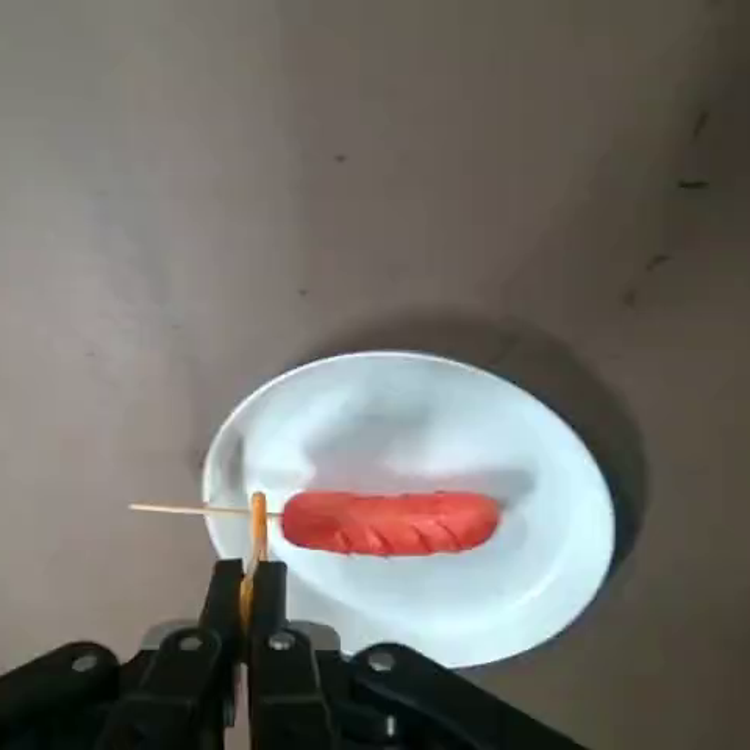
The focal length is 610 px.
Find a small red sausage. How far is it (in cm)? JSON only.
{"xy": [391, 521], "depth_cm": 26.5}
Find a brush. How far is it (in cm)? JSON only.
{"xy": [257, 539], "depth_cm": 17.8}
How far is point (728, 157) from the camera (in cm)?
19.4
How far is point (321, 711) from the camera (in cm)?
8.2
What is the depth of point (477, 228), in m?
0.225
